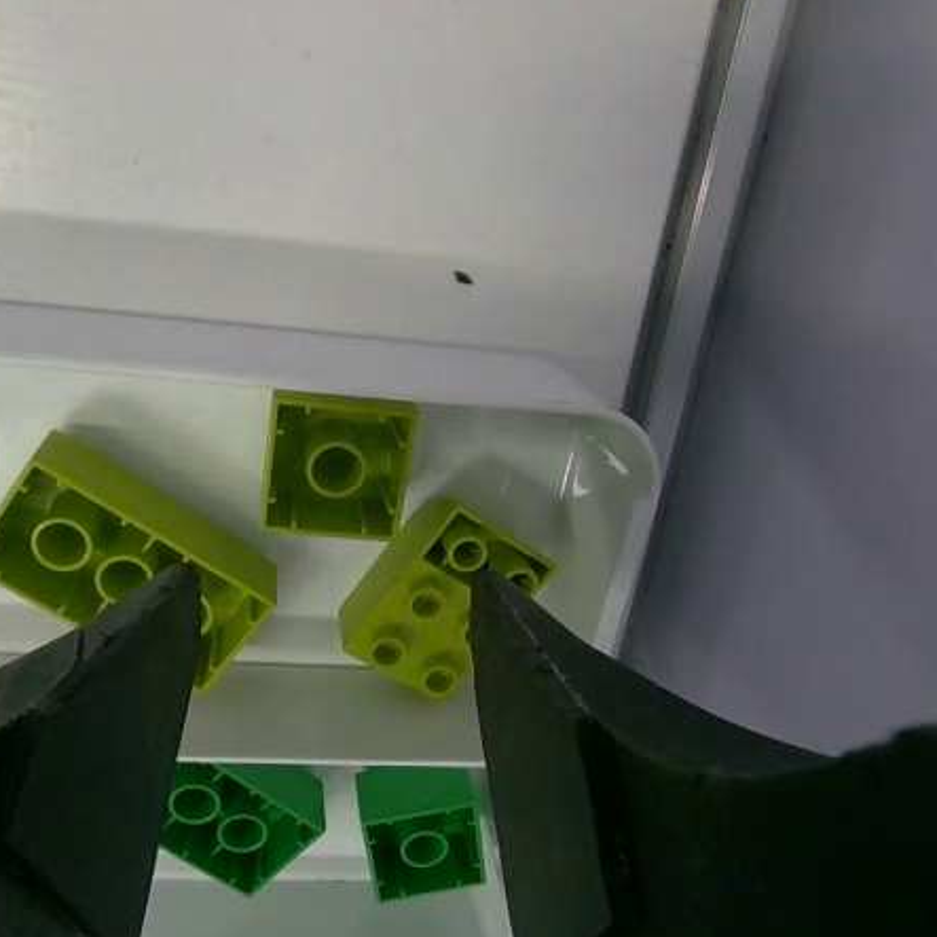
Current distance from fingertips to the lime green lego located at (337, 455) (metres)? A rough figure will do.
About 0.04 meters straight-line.
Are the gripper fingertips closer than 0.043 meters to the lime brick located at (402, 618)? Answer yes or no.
No.
